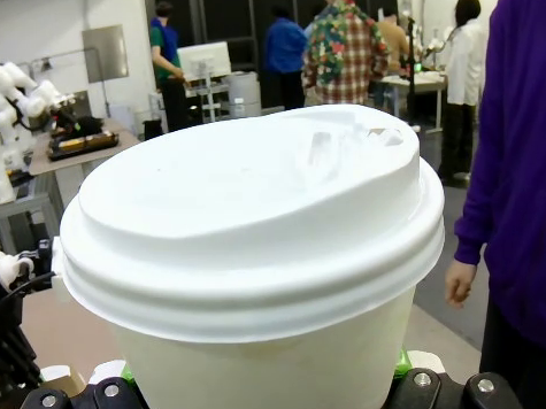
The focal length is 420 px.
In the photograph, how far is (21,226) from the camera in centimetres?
217.5

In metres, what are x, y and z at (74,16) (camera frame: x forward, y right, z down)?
(5.222, -2.854, -2.782)

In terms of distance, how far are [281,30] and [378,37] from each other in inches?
80.59

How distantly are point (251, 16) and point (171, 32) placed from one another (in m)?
2.69

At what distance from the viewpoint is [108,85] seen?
5.79 meters

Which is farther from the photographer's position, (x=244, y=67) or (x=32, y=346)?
(x=244, y=67)

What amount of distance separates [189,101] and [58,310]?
13.067 feet

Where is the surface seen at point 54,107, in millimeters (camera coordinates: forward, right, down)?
(1978, -1151, -526)

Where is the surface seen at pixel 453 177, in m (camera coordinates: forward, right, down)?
(3.605, 1.657, -0.252)

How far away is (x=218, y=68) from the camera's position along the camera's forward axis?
491.0 centimetres

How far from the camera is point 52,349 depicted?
691 millimetres

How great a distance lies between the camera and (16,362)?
29.7cm

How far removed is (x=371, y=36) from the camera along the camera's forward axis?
246.6 centimetres

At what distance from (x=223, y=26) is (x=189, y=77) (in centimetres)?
193.5

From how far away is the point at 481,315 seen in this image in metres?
1.98

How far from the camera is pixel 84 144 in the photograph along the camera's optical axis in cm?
201.3

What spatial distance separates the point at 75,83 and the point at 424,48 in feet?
16.30

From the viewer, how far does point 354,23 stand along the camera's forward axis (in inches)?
92.58

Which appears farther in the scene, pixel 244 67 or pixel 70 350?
pixel 244 67
